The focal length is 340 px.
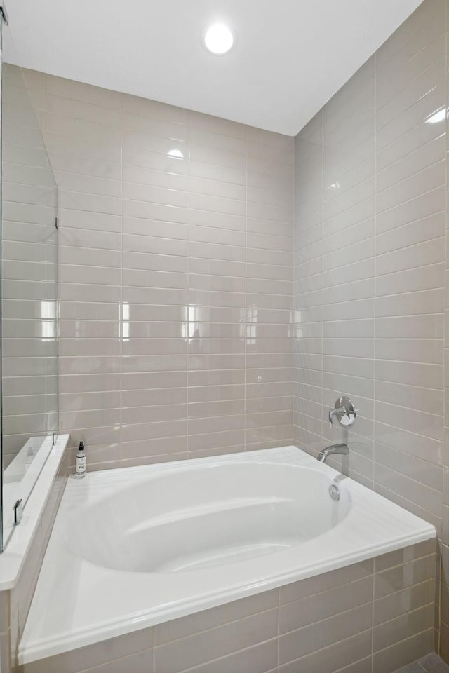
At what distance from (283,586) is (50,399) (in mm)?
1265

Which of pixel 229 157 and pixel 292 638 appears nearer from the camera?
pixel 292 638

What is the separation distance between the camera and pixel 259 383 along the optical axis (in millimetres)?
2266

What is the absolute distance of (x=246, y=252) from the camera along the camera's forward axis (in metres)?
2.23

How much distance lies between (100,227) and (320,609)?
1.97 metres

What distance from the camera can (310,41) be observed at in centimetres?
161

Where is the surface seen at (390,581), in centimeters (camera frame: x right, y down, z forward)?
(61, 90, 126)

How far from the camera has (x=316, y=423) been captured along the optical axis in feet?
6.95

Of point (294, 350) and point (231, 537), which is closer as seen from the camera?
point (231, 537)

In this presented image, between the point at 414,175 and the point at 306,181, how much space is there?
89 cm

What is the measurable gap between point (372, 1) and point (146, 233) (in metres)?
1.45

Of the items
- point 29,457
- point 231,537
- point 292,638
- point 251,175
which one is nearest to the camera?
point 292,638

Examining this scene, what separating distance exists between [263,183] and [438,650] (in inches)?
98.6

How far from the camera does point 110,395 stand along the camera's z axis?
1.92 m

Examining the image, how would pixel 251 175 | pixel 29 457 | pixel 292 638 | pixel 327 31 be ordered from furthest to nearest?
pixel 251 175, pixel 327 31, pixel 29 457, pixel 292 638

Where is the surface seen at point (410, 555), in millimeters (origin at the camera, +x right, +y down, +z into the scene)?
(705, 830, 1294)

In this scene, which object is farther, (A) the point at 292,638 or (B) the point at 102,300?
(B) the point at 102,300

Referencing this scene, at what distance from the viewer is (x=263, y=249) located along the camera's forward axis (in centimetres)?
228

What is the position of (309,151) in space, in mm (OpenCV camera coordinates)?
(550, -1192, 2203)

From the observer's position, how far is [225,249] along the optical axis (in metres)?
2.17

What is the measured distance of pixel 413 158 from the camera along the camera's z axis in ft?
4.80

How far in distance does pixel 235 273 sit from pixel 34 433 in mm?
1418

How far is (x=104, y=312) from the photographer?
6.26 ft
